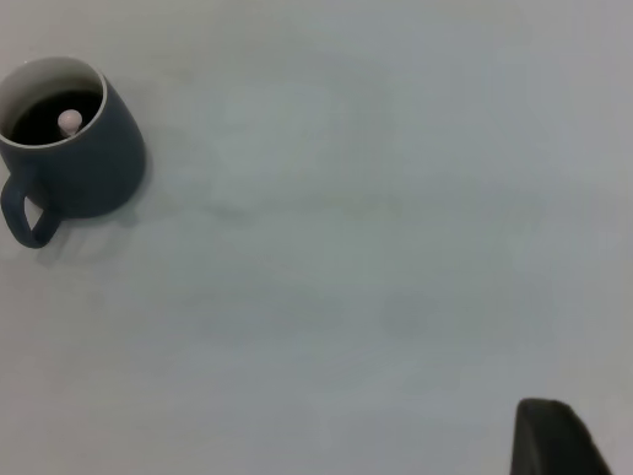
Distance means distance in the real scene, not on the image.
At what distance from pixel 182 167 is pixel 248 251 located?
0.302ft

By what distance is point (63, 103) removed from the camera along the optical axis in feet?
1.76

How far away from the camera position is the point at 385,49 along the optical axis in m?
0.64

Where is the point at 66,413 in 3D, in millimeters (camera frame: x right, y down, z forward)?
(-161, 113, 484)

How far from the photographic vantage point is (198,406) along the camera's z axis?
1.591ft

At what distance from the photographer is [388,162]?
0.58 m

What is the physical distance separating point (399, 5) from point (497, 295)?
288 mm

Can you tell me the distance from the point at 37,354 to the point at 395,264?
25.3 centimetres

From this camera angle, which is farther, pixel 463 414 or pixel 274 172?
pixel 274 172

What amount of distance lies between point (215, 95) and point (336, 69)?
104 millimetres

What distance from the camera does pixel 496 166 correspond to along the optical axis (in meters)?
0.58

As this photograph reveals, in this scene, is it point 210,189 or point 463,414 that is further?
point 210,189

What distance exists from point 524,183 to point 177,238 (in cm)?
26.4

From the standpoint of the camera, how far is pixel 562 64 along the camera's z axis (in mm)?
628

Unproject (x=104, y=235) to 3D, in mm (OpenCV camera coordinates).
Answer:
(-155, -2, 550)

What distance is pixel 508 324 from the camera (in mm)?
512

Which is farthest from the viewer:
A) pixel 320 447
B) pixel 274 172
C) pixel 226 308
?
pixel 274 172

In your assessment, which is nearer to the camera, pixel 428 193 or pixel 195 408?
pixel 195 408

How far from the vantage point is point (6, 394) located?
491mm

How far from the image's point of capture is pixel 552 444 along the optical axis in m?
0.10

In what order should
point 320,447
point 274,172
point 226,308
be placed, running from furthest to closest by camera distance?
point 274,172
point 226,308
point 320,447

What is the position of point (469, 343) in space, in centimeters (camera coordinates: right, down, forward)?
(10.3, 7.2, 50.5)

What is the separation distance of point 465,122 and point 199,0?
26.2 centimetres
